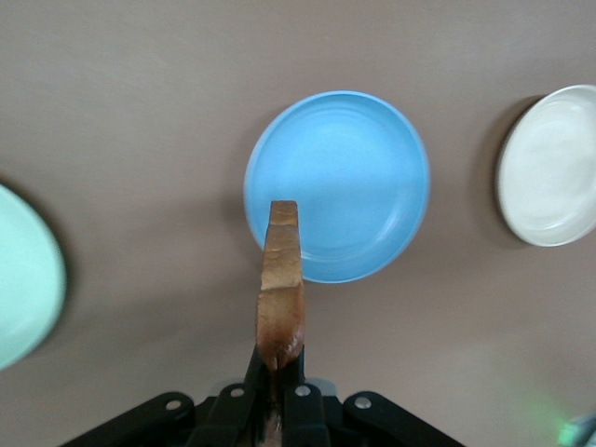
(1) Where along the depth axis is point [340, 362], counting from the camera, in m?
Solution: 0.453 m
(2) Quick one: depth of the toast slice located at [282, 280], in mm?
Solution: 146 mm
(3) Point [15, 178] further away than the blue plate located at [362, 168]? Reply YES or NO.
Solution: NO
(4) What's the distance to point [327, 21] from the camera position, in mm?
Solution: 349 mm
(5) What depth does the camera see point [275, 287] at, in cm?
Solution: 14.2 cm
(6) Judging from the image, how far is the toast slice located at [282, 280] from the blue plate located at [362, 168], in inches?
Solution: 10.7 in
